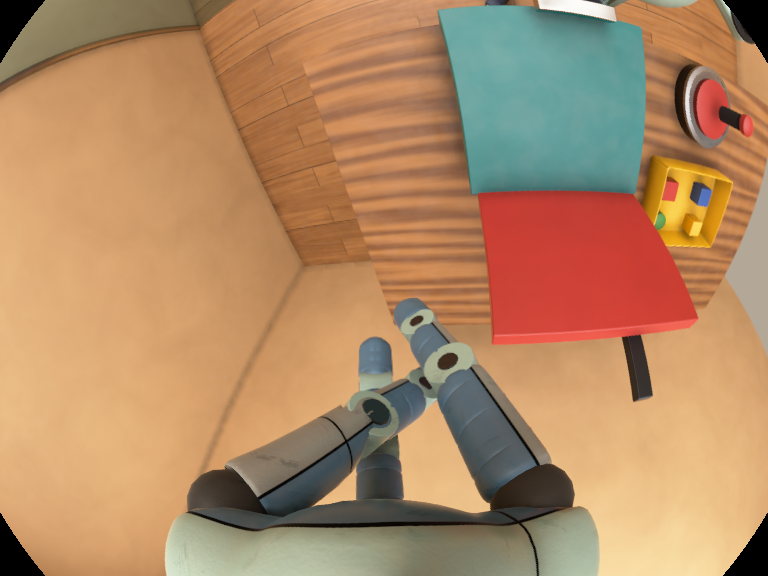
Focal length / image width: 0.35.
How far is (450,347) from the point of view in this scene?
0.087m

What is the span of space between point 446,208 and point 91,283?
4.048 ft

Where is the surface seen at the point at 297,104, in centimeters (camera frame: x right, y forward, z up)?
(-45.4, 112.8, 96.4)

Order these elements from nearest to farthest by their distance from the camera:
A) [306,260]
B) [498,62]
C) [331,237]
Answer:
[498,62] < [331,237] < [306,260]

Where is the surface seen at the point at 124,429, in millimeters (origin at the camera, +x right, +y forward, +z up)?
(-1050, 605, -573)

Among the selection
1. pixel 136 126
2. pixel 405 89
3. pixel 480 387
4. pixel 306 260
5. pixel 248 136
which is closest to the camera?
pixel 480 387

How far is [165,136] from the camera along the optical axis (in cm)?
81.7

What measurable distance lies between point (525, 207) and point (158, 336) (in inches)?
52.64

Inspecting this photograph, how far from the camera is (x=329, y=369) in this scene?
1255mm

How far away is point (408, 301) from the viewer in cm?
13.3

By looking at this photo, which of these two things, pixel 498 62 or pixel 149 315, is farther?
pixel 149 315

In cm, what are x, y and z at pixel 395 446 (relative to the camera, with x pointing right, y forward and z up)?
(0.5, 9.9, -6.7)

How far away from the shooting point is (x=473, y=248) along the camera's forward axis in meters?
0.622

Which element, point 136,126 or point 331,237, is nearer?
point 136,126

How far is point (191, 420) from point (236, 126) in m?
1.645

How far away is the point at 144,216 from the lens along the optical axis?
0.791m

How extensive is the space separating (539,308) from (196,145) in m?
1.555

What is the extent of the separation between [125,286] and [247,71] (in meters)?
1.241

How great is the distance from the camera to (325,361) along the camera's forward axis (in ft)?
4.255

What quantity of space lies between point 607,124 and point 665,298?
26.7cm

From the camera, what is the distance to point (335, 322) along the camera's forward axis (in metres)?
1.480

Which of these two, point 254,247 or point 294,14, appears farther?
point 254,247

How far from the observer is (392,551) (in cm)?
1.7
